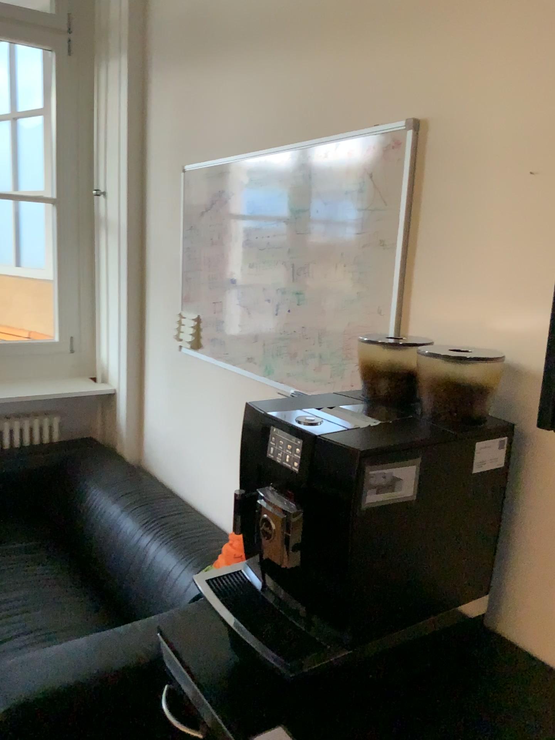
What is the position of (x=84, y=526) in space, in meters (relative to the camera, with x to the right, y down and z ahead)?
(-0.78, 0.66, 2.48)

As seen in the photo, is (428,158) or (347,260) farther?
(347,260)

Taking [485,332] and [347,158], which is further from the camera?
[347,158]

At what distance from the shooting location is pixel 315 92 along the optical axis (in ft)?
5.34

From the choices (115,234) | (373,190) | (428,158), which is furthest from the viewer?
(115,234)

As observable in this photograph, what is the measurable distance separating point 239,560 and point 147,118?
76.4 inches

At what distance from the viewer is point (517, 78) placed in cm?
112

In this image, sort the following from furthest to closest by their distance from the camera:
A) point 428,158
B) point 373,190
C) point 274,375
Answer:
1. point 274,375
2. point 373,190
3. point 428,158

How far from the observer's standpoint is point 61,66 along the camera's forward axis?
9.92 feet

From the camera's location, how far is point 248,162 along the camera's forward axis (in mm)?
1917

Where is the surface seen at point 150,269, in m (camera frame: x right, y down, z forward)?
(-0.55, -0.40, 2.67)

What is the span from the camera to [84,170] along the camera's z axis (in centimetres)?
309

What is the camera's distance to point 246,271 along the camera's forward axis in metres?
1.97

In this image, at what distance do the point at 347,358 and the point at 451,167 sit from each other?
0.52 metres

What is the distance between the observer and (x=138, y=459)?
9.43 feet

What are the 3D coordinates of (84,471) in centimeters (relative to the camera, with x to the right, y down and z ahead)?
(-86, 49, 274)

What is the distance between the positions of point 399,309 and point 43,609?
1.53 metres

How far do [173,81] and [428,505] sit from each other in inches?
78.7

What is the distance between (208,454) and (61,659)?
0.95m

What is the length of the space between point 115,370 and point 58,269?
63cm

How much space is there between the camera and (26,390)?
307 cm

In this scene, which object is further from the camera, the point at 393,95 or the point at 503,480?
the point at 393,95

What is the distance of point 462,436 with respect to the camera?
41.3 inches
